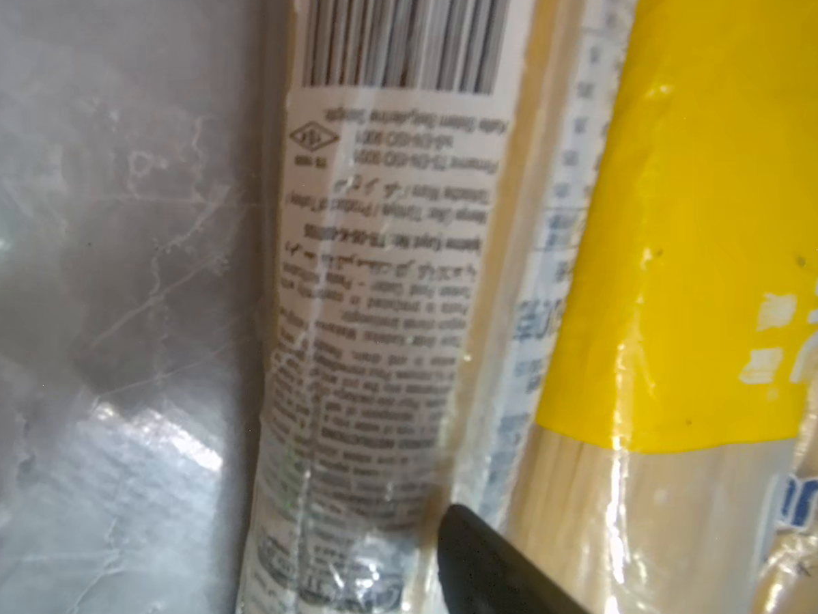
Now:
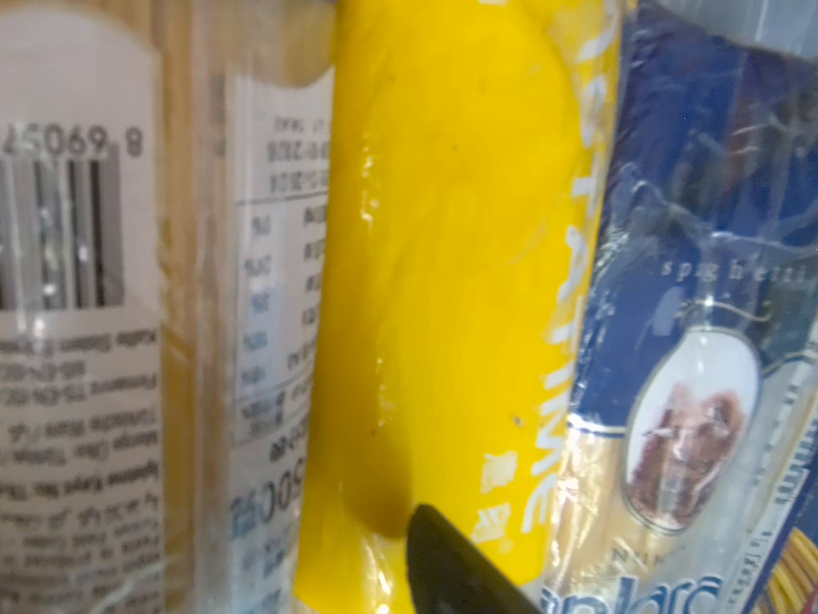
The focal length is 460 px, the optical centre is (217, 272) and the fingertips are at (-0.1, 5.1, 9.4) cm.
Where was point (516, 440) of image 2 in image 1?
[797, 282]
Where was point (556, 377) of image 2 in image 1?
out of view
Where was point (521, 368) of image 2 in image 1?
[812, 208]
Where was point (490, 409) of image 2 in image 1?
[776, 246]
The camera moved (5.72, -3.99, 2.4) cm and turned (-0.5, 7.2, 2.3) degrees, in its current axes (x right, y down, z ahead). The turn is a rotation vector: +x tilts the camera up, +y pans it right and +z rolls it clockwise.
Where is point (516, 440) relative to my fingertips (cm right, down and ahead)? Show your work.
Match in image 1: (797, 282)
Lens distortion: small
Without the rotation = (797, 282) rotated by (0.5, -7.2, -2.3) degrees = (667, 258)
Disparity in y = 258 − 440 = -182 px
Pixels from centre = 258 − 272 = -14 px
Depth = (focal length × move down − pixels from centre × move ahead) ÷ disparity = (460 × (-3.99) − (-14) × 2.4) ÷ (-182) = (-1835.4 − (-33.6)) ÷ (-182) = -1801.8 ÷ (-182) = 9.9 cm
Right of the camera ≈ 6.5 cm
Down from the camera ≈ 3.4 cm
Offset = (right, down, depth) − fingertips = (6.5, 3.4, 9.9) − (-0.1, 5.1, 9.4) = (6.6, -1.7, 0.5) cm
If I closed now, would that point be between the fingertips? no
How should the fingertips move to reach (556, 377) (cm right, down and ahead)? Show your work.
Match in image 1: out of view, so can't triangulate
Depth ≈ 10.3 cm
Right of the camera ≈ 7.6 cm
Down from the camera ≈ 2.2 cm
Offset = (right, down, depth) − fingertips = (7.6, 2.2, 10.3) − (-0.1, 5.1, 9.4) = (7.7, -2.9, 0.9) cm
If I closed now, would that point be between the fingertips? no
